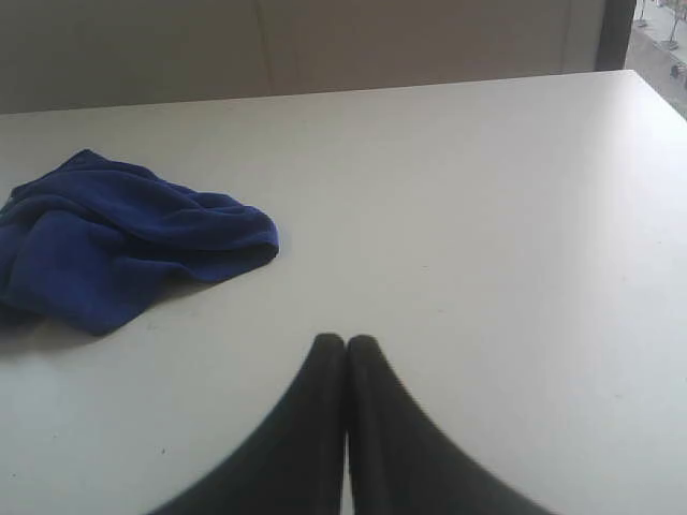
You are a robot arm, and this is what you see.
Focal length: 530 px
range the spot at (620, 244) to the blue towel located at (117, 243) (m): 0.380
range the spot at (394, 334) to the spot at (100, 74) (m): 0.893
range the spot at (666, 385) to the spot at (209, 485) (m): 0.308
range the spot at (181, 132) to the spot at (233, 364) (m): 0.411
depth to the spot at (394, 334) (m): 0.349
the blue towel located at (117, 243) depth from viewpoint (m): 0.406
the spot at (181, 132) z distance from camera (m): 0.668
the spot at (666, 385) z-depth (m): 0.296
